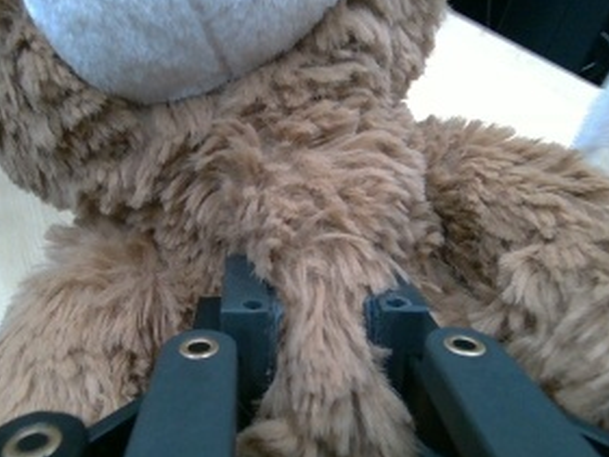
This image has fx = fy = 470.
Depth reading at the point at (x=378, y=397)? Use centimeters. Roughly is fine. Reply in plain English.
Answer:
The camera is 8 centimetres from the point at (x=378, y=397).
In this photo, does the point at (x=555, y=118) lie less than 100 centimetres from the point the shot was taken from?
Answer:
yes
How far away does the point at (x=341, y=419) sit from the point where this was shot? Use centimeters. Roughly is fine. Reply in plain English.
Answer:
8 centimetres from the camera.
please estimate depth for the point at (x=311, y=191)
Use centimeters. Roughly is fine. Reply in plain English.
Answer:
11 centimetres, roughly.
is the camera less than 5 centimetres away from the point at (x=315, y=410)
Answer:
no
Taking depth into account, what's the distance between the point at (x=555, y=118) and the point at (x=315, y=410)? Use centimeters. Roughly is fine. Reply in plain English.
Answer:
~46 centimetres
